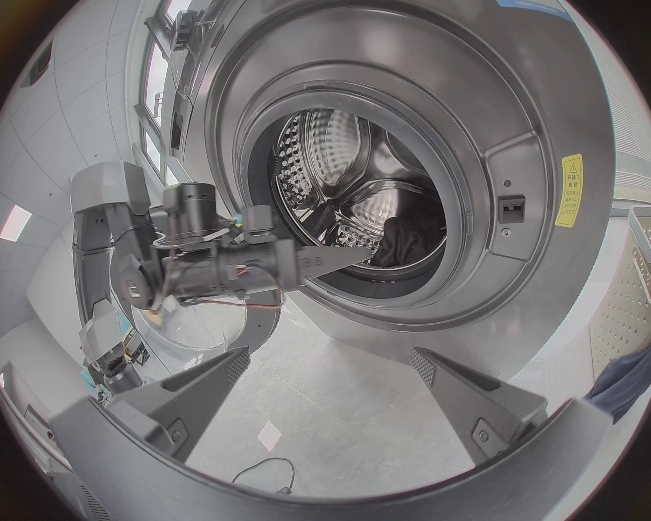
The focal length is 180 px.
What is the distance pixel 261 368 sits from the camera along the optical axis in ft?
1.880

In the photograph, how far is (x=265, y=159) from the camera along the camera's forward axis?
23.4cm

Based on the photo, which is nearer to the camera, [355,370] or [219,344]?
[219,344]

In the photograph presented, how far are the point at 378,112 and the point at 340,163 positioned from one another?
0.395m

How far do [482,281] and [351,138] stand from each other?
41.8 cm

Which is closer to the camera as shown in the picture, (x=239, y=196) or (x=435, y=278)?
(x=435, y=278)

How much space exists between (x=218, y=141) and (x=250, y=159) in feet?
0.227

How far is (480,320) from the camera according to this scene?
16.7 cm

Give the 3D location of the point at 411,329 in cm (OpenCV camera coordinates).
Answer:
(14.8, 12.0, 27.3)

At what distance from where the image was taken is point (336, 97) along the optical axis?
0.102 m

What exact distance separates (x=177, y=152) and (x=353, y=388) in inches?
27.32

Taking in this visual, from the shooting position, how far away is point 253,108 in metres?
0.145

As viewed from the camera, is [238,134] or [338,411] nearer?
[238,134]

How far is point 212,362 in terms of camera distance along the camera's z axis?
0.242 feet

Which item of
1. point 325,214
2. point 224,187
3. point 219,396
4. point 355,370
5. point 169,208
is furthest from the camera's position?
point 325,214

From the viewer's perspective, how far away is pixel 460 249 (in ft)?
0.451

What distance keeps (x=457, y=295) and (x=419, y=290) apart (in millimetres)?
49

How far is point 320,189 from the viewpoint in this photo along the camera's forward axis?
542 millimetres

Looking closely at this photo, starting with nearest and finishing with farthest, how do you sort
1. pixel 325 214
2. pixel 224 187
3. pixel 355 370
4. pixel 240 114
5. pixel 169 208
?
pixel 169 208 < pixel 240 114 < pixel 224 187 < pixel 355 370 < pixel 325 214

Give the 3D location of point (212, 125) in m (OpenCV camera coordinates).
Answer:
(-0.155, -0.185, 0.179)

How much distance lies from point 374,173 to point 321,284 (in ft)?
1.008

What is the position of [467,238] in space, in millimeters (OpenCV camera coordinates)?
(123, -19, 128)

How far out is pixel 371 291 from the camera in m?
0.308
